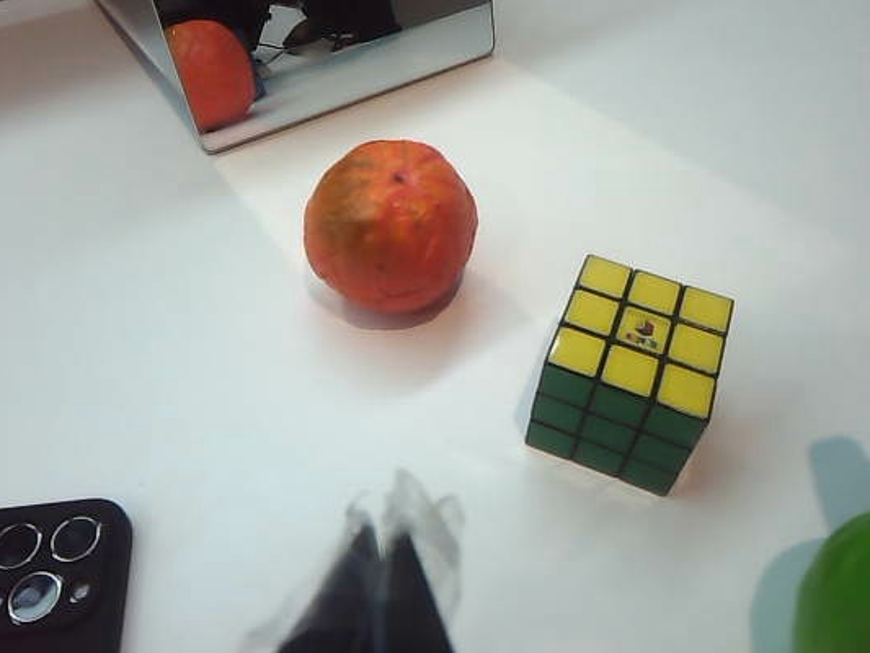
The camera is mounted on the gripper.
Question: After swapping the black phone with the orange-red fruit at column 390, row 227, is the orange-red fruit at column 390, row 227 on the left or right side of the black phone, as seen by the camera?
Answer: Left.

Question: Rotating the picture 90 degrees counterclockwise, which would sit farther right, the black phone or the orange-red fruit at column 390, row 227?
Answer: The black phone.

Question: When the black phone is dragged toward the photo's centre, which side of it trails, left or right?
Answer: Left.

